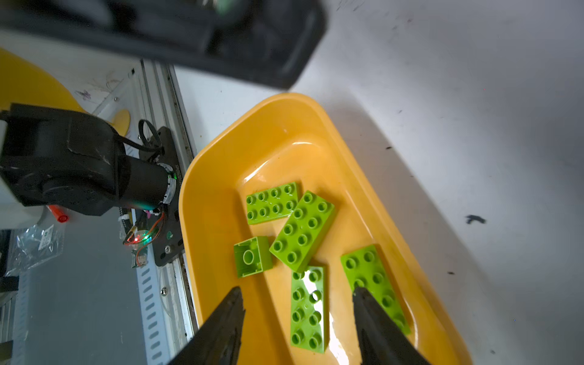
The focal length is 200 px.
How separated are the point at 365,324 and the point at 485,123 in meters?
0.182

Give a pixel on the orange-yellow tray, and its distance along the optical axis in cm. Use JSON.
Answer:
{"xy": [221, 177], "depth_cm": 22.9}

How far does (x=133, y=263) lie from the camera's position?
300 mm

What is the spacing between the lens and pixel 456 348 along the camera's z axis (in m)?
0.099

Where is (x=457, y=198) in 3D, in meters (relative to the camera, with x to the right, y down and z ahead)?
(0.133, 0.012, 0.164)

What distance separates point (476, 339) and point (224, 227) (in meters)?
0.223

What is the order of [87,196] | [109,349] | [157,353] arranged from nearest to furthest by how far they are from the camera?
1. [87,196]
2. [157,353]
3. [109,349]

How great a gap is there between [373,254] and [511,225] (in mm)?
98

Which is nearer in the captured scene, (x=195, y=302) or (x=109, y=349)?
(x=195, y=302)

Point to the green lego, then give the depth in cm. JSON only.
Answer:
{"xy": [307, 309], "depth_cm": 18.4}

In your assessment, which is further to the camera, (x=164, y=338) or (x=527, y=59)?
(x=164, y=338)

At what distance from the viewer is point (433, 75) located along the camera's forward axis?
18.9 cm

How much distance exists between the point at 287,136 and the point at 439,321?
0.183m

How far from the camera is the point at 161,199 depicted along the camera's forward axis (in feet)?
0.909

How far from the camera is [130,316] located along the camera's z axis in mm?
285

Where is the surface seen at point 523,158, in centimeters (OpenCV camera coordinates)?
(17.4, -1.6, 15.3)

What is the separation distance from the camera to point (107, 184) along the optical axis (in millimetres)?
213

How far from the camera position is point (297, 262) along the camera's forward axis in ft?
0.583

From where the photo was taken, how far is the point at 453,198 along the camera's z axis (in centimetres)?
16.5
